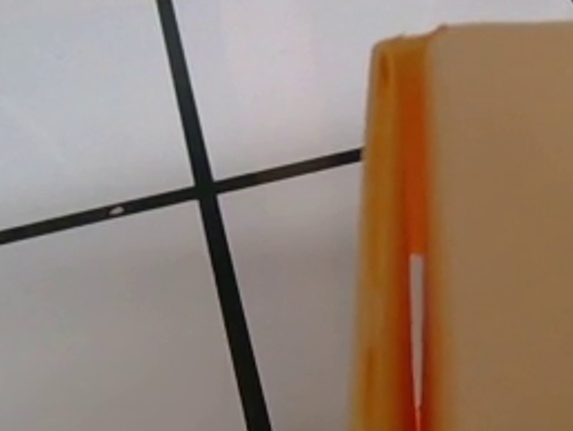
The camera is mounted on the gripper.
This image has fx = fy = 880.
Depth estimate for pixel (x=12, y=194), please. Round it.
19 cm.
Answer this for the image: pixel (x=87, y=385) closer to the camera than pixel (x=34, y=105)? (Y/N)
Y.
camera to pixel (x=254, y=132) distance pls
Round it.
20 cm.
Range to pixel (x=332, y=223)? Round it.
17 cm.
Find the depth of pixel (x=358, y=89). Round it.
20 cm.
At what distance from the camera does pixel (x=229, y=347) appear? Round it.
16 cm.
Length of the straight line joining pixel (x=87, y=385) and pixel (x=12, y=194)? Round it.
5 cm.
